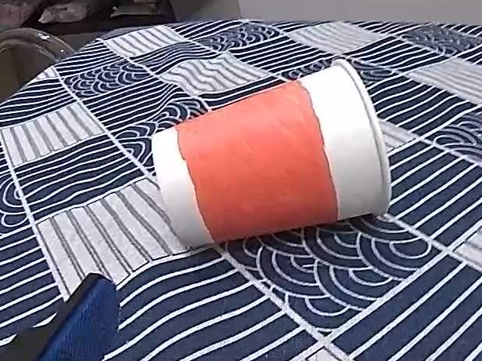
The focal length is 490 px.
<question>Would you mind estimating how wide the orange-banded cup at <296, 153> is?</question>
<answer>around 6 cm</answer>
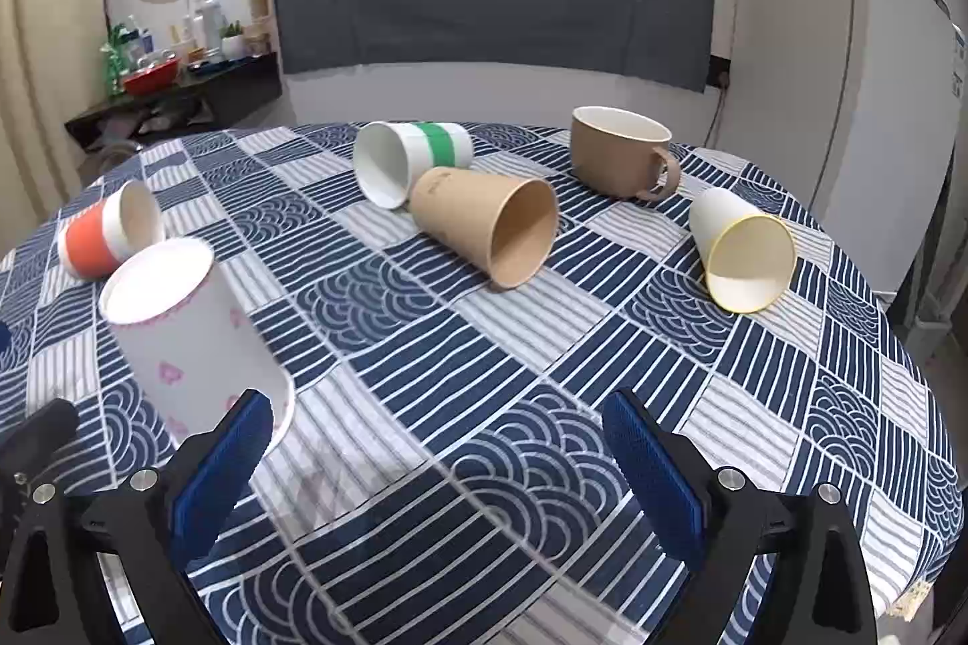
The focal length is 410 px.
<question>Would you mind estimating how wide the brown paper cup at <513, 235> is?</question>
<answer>around 6 cm</answer>
